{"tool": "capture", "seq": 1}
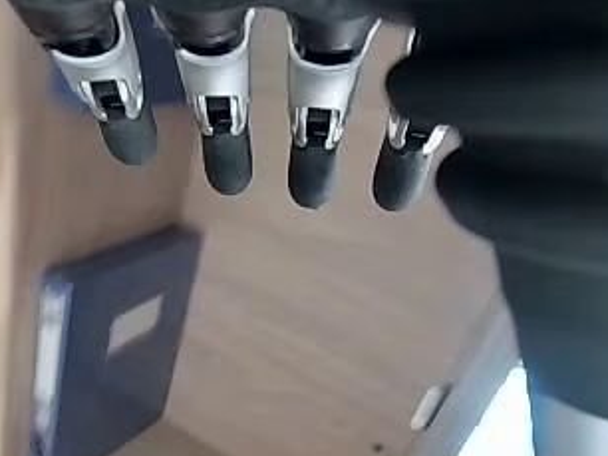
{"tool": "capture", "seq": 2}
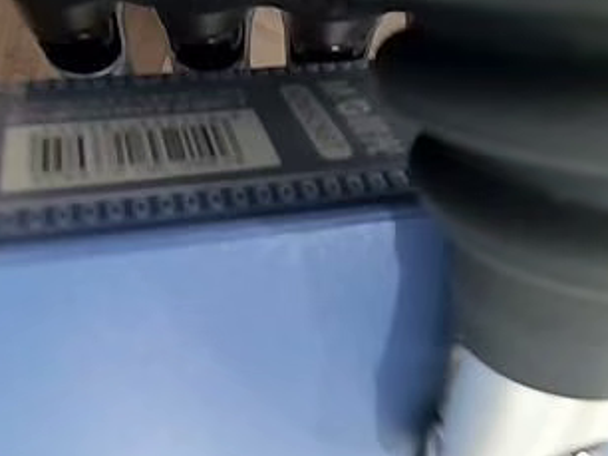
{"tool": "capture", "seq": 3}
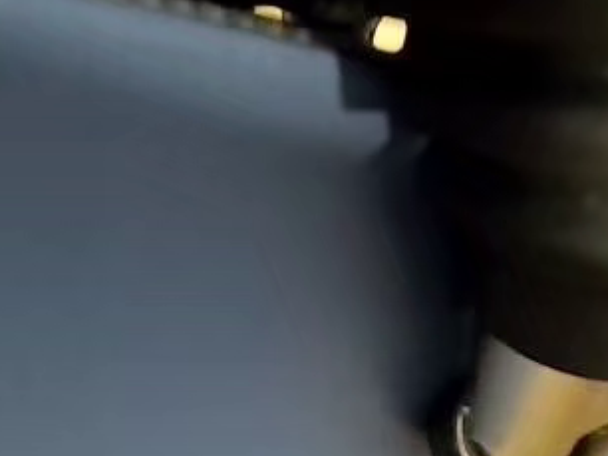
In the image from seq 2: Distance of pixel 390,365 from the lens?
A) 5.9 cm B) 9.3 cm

B

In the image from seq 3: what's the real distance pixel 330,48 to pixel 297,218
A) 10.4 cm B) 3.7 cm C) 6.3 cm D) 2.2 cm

D

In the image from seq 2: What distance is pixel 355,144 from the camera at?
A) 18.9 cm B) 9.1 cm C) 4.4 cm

B

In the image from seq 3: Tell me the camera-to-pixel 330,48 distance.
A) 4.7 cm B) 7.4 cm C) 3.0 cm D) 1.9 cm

B

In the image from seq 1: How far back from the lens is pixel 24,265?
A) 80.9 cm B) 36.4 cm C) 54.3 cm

C

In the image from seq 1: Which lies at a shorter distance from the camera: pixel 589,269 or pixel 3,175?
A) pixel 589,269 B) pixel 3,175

A

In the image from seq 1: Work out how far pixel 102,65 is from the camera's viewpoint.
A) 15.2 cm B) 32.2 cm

A

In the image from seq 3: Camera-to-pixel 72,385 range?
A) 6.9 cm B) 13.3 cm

A

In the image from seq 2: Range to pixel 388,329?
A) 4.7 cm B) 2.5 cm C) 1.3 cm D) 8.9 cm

D

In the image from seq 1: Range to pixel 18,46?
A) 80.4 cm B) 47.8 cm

B

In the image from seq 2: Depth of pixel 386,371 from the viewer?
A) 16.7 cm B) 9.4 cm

B

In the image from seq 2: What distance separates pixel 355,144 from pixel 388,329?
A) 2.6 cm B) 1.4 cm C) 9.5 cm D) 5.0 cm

A

